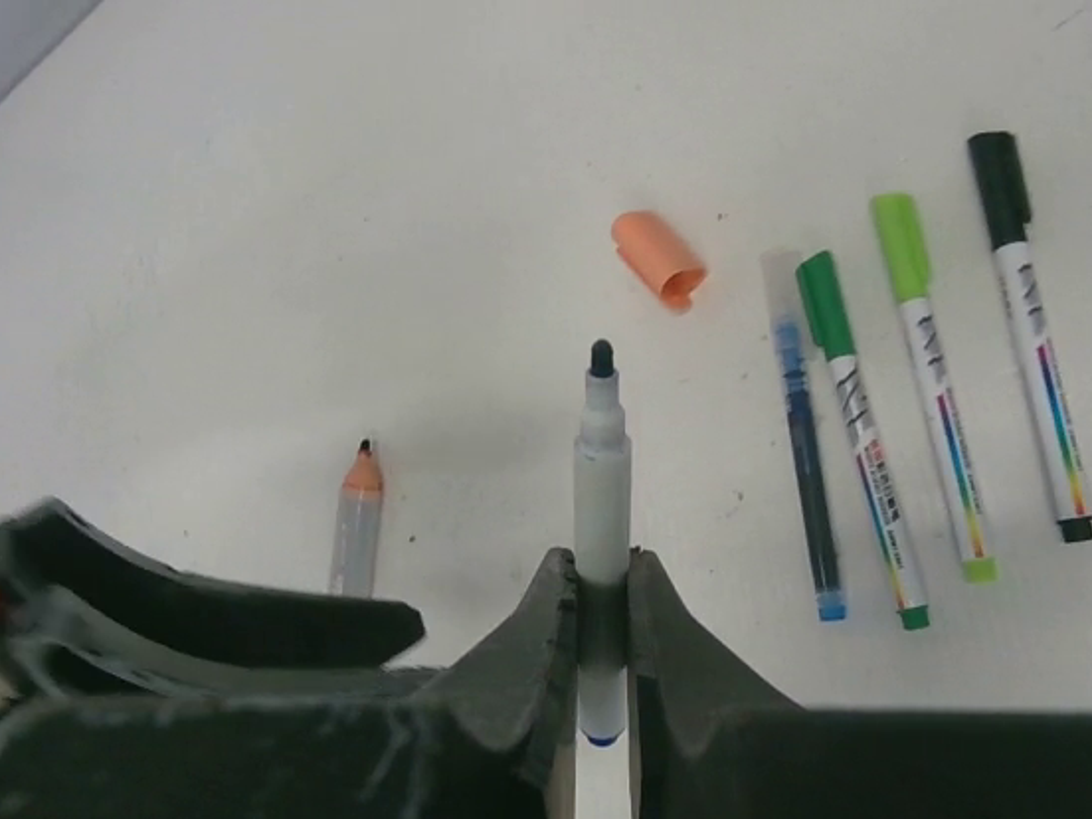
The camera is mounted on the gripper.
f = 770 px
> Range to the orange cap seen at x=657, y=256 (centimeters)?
It's 30.7 cm away.
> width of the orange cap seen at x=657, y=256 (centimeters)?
About 2.2 cm.
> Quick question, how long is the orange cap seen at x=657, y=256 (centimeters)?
It measures roughly 4.2 cm.
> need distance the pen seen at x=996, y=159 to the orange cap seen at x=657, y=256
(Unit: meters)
Close to 0.123 m.
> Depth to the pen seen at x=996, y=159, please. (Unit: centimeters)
Estimated at 25.5 cm.
